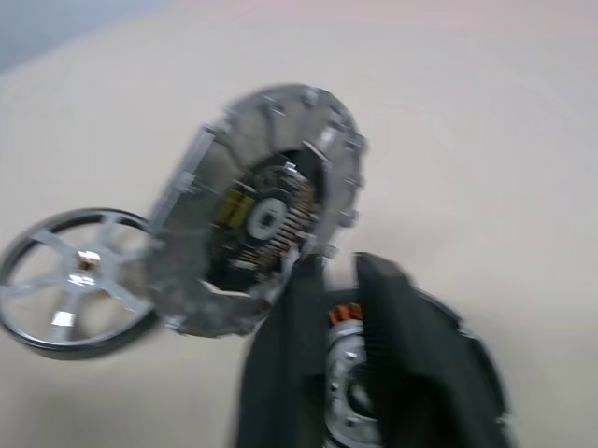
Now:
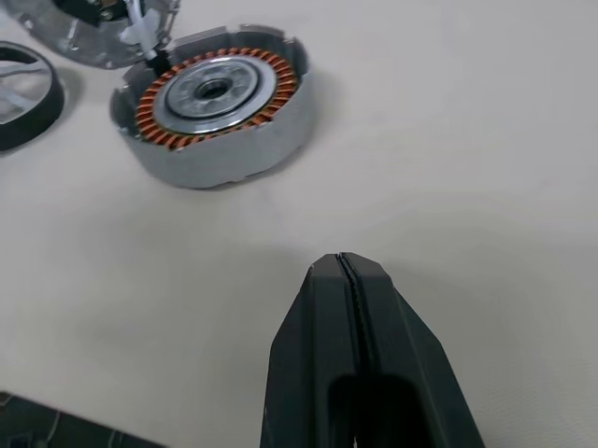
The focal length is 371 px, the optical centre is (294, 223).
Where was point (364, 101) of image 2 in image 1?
[573, 435]
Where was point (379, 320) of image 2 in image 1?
on the gripper
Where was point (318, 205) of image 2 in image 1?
out of view
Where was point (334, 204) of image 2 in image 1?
out of view
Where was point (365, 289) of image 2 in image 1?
on the gripper
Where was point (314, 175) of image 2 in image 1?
out of view
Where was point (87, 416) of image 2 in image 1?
out of view
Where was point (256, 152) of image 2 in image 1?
out of view
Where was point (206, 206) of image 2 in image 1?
out of view
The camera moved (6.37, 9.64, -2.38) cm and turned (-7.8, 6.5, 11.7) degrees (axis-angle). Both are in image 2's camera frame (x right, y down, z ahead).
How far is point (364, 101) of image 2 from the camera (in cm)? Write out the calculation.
In image 1: (573, 435)
Lens distortion: small
Corrected for the turn = (573, 435) rotated by (7.8, -6.5, -11.7) degrees = (527, 312)
Disparity in y = 312 - 101 = 211 px
Pixels from centre = 312 - 223 = 89 px
Depth = (focal length * move down - pixels from centre * move ahead) / disparity = (371 * 9.64 - 89 * (-2.38)) / 211 = (3576.44 - (-211.82)) / 211 = 3788.26 / 211 = 18.0 cm
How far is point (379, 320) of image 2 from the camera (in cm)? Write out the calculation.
In image 1: it moves with the camera, so can't triangulate
Depth ≈ 6.5 cm
